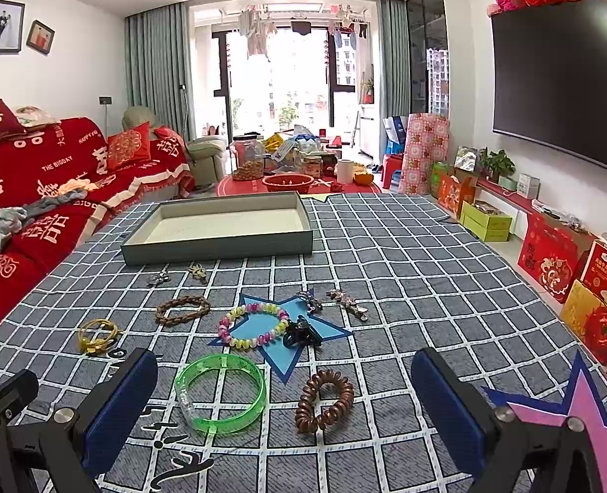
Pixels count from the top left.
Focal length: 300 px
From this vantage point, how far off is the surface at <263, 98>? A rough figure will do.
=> The surface at <263, 98> has a depth from the camera of 4.42 m.
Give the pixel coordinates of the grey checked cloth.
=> <389, 249>
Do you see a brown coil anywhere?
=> Yes
